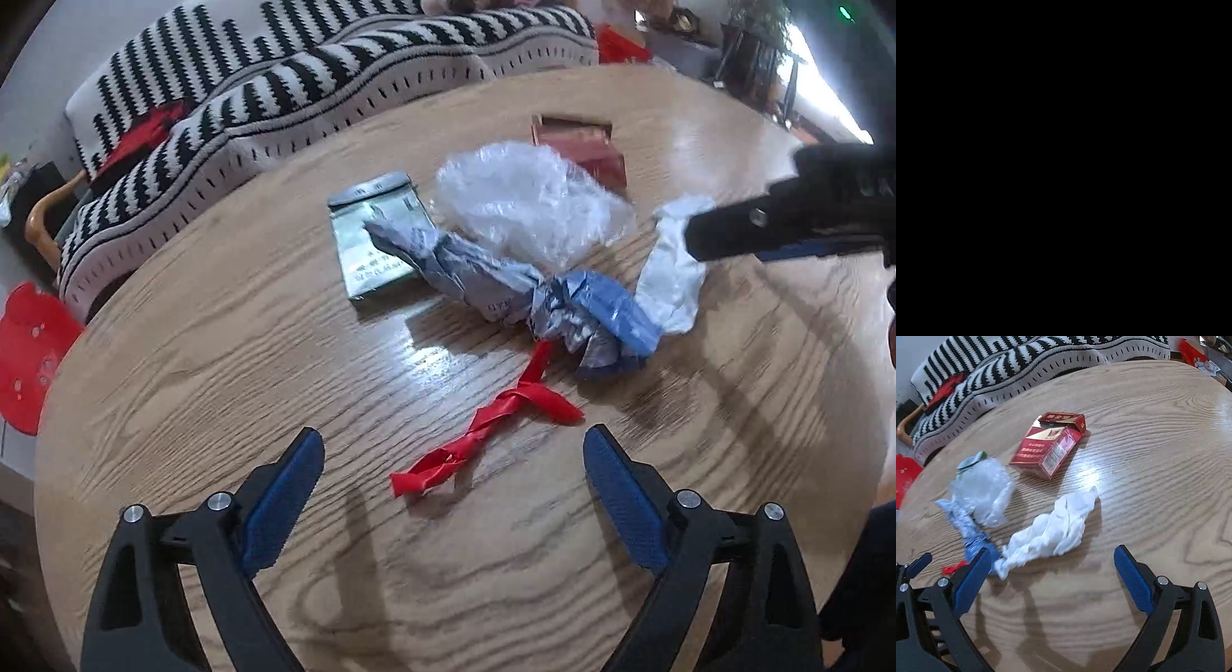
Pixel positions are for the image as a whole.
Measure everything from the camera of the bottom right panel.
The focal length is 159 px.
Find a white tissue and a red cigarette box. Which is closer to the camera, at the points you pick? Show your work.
White tissue: at (1053, 532), depth: about 12.5 cm
Red cigarette box: at (1053, 444), depth: about 15.5 cm
Compare the depths: 12.5 < 15.5
Closer to the camera: white tissue
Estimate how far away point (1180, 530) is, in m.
0.107
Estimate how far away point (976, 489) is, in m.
0.164
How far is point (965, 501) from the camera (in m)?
0.167
